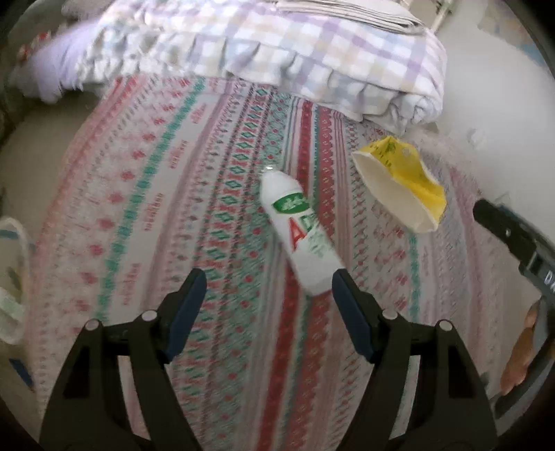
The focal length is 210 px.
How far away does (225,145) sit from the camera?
20.7cm

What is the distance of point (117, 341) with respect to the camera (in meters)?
0.055

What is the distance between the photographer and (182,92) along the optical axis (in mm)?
234

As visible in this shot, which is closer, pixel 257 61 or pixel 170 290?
pixel 170 290

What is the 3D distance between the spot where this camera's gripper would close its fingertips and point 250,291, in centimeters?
3.3

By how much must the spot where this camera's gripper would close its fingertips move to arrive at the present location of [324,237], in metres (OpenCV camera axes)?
(0.039, -0.022, 0.020)

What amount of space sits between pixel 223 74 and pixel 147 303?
27.8cm

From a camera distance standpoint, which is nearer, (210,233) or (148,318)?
(148,318)

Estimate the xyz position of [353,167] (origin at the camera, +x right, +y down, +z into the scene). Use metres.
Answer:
(0.096, -0.061, 0.227)

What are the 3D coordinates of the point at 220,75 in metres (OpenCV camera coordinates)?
(-0.066, -0.194, 0.231)

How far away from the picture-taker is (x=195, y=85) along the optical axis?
24.1cm

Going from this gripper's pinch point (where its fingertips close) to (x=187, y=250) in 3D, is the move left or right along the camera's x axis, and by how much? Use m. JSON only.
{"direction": "left", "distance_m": 0.065}

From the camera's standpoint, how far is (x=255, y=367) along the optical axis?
0.129 metres

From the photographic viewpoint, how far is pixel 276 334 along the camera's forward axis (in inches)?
5.61

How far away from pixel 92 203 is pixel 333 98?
30.7cm

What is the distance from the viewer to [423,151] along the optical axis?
10.99 inches

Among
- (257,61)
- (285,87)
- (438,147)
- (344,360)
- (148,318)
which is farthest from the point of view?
(438,147)

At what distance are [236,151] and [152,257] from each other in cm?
13.0

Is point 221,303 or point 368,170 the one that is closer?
point 221,303

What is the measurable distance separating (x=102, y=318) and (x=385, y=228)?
0.916 ft

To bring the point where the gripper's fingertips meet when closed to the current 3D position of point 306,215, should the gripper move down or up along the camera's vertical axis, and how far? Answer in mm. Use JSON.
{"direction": "up", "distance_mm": 38}

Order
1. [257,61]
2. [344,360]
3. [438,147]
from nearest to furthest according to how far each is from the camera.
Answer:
[344,360] < [257,61] < [438,147]

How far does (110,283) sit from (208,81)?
27.4 cm

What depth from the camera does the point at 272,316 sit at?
0.148 meters

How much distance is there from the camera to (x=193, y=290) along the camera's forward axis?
0.089 meters

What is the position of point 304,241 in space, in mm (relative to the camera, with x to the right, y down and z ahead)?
(24, 15, 147)

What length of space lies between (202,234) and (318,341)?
12.7cm
